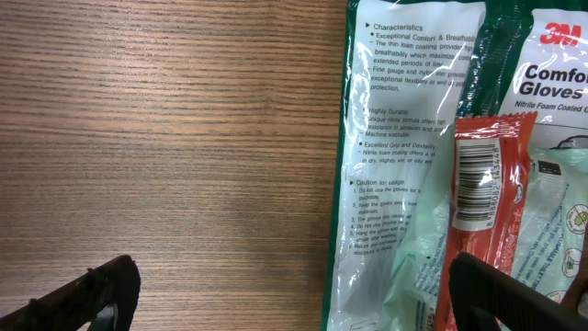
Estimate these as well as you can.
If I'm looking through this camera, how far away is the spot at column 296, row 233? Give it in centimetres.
15.9 cm
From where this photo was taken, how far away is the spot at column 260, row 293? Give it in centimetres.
16.8 cm
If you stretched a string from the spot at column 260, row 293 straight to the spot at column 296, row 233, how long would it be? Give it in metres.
0.043 m
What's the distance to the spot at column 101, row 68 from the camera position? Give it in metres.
0.134 m
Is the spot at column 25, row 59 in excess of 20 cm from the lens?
no
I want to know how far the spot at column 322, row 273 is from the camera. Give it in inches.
6.5 in
